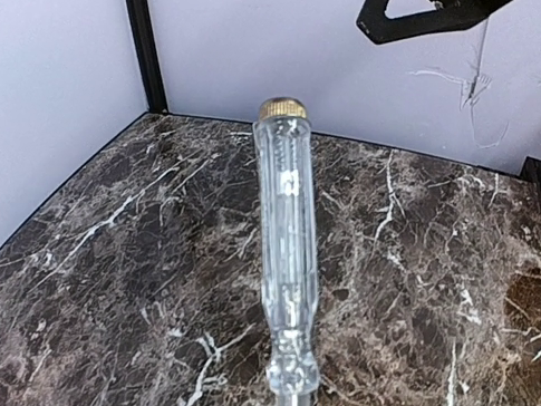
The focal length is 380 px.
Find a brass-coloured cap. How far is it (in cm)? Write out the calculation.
Pixel: (279, 105)
Endpoints: (259, 109), (304, 107)
Apparent size = sqrt((304 - 259)^2 + (109 - 107)^2) = 45 px
Real size ≈ 1.2 cm
Depth = focal length * real size / apparent size = 380 * 1.2 / 45 = 10.1 cm
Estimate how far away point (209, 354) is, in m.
0.341
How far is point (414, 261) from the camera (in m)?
0.410
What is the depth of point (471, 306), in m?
0.363
